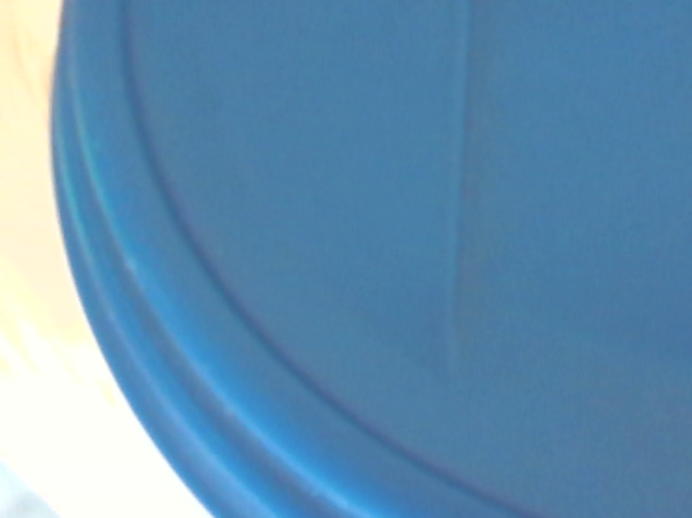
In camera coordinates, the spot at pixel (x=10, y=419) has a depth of 38.9 centimetres.
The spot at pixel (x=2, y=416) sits 38.8 centimetres from the camera.
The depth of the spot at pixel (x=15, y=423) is 39.0 centimetres.
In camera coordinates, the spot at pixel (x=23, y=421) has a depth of 39.0 centimetres.
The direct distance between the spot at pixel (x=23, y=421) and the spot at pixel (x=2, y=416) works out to 0.7 centimetres.
